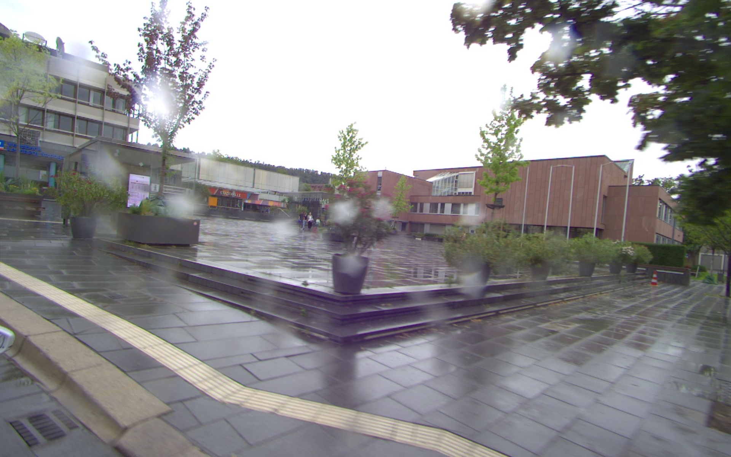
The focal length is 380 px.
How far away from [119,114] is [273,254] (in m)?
44.1

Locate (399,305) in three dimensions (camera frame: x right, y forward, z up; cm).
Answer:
(55, 633, -108)

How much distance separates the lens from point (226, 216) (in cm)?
4234

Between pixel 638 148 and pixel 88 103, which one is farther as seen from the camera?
pixel 88 103

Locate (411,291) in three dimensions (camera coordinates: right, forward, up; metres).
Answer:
(0.80, 6.77, -0.91)

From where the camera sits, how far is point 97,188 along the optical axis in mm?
9733

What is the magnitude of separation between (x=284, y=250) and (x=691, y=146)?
11563 mm

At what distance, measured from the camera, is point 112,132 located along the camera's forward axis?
44.4 m

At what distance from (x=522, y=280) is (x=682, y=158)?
801 centimetres

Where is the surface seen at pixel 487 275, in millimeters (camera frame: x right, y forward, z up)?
(2802, 8773, -819)

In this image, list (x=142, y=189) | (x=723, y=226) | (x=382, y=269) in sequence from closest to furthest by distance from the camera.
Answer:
(x=723, y=226) < (x=382, y=269) < (x=142, y=189)

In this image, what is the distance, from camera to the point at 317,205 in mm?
55725

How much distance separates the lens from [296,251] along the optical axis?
502 inches

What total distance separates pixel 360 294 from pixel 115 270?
500 cm

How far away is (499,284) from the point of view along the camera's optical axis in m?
9.37

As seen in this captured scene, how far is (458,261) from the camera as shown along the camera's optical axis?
9.22 metres

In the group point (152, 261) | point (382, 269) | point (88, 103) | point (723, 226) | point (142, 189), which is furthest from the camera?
point (88, 103)

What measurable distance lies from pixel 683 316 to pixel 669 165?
8649mm

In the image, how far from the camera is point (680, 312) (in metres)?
10.2

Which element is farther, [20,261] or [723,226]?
[20,261]

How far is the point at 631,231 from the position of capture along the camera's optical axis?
35.6 meters

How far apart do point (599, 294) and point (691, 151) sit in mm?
11851
